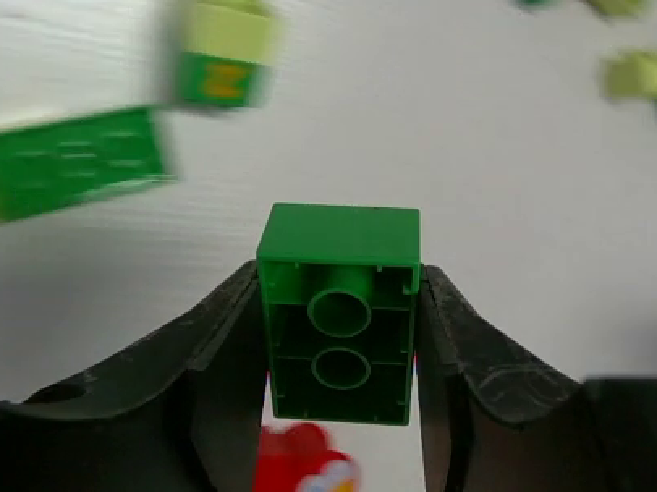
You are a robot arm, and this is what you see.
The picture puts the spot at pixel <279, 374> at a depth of 14.1 centimetres.
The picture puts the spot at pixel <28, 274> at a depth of 26.4 centimetres.
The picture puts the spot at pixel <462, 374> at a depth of 8.3 centimetres.
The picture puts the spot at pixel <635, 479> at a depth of 3.4 centimetres.
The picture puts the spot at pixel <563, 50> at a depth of 36.9 centimetres.
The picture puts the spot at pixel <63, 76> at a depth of 25.3 centimetres.
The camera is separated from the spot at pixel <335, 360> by 13.9 centimetres.
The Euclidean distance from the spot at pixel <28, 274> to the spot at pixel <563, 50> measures 31.2 centimetres.
